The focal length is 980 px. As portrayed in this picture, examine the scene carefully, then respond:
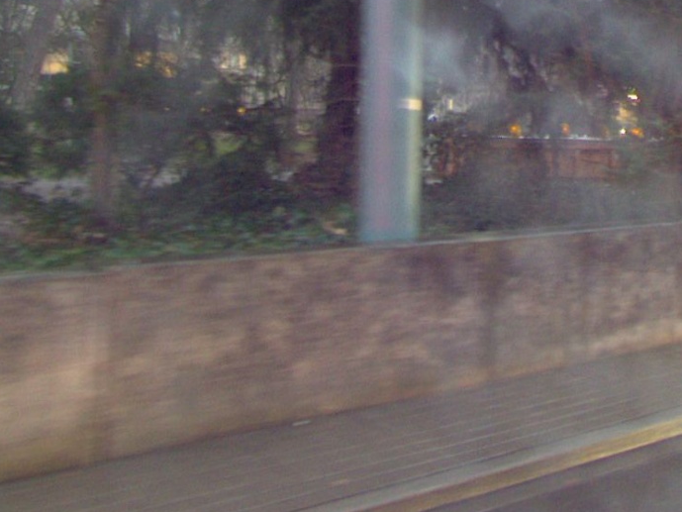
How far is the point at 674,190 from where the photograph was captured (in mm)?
9922

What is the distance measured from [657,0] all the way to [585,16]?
0.81m

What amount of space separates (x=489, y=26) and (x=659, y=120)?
3807 mm

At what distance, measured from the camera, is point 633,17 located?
371 inches

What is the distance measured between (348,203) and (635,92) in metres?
3.82

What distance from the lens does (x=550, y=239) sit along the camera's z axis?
379 inches

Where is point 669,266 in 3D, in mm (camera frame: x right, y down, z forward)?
(2146, 82, 6266)

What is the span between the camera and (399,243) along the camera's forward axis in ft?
25.5

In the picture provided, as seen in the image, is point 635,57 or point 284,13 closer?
point 635,57

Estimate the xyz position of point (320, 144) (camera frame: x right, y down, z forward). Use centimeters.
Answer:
(-13, -74, 683)

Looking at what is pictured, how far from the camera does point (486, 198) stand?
12.6 m

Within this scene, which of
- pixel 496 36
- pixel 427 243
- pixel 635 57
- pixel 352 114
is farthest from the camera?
pixel 496 36

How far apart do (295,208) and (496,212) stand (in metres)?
2.78

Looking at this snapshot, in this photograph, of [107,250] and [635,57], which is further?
[635,57]

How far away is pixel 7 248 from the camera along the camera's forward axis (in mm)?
9315

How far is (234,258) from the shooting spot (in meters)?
6.80

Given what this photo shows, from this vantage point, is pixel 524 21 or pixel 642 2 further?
pixel 524 21

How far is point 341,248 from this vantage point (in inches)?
276

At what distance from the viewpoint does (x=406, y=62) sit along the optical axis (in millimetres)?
9045

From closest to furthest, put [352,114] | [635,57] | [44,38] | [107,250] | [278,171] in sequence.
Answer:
[107,250] < [635,57] < [278,171] < [352,114] < [44,38]

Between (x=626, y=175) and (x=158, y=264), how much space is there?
14.1 feet

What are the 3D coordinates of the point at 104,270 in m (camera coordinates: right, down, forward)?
(-1.56, 0.08, 6.97)

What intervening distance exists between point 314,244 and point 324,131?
0.94 m
